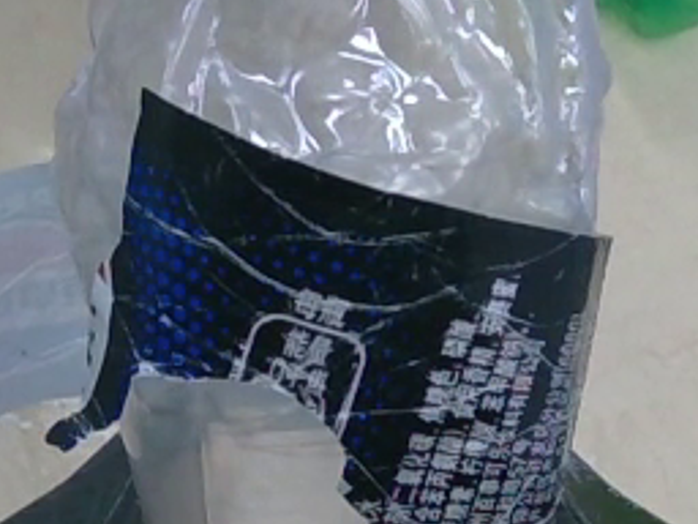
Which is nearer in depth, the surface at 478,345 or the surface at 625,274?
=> The surface at 478,345.
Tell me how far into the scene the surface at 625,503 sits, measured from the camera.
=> 10.6 cm.
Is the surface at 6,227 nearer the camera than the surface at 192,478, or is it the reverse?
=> The surface at 192,478.
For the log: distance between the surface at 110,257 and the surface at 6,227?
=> 30.6 cm.
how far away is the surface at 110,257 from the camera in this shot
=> 7.9 cm.
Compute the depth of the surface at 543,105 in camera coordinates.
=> 8.0 cm.
